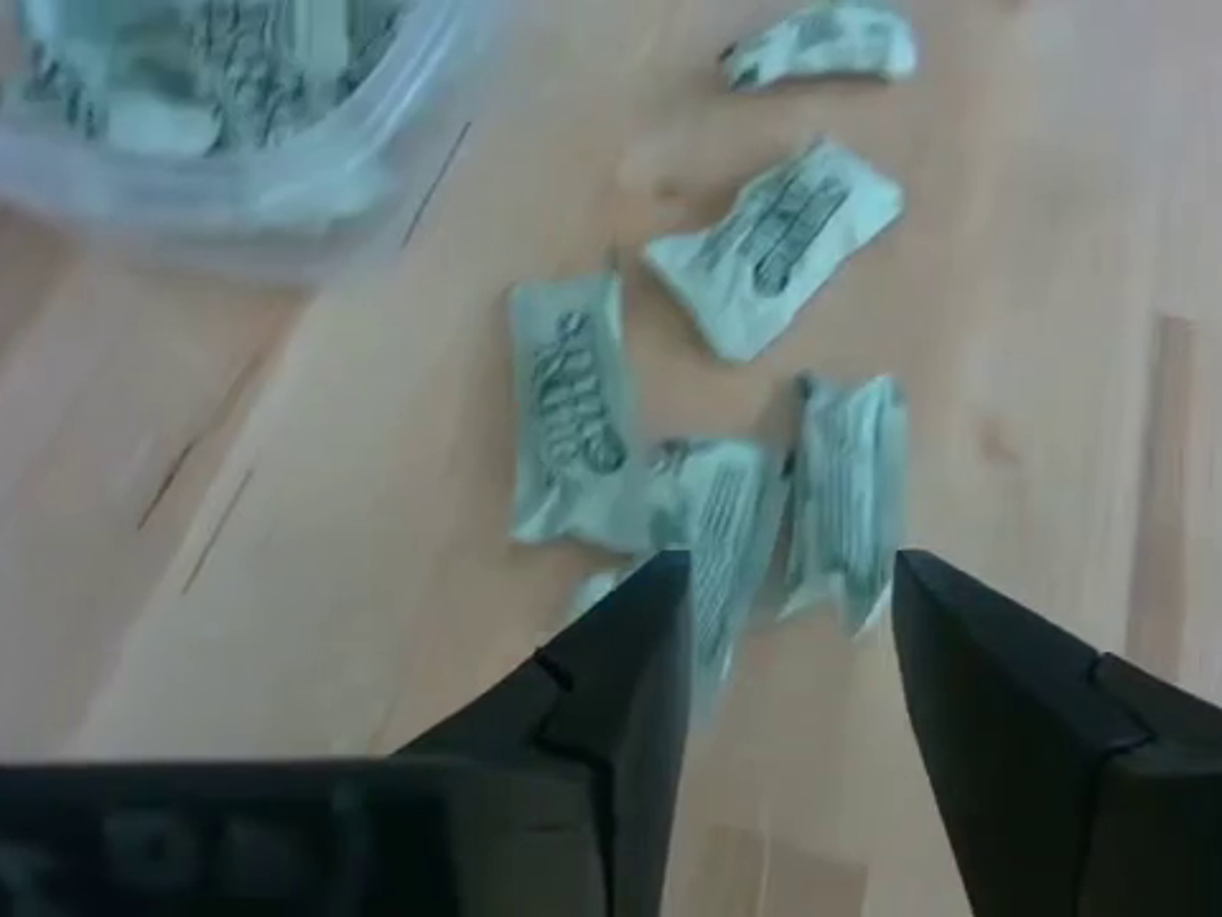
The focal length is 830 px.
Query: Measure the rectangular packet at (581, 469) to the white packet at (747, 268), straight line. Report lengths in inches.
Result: 2.3in
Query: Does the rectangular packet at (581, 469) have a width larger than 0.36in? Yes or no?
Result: Yes
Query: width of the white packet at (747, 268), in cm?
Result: 2.8cm
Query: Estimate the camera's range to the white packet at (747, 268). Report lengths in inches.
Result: 6.9in
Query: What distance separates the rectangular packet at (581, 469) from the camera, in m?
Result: 0.150m
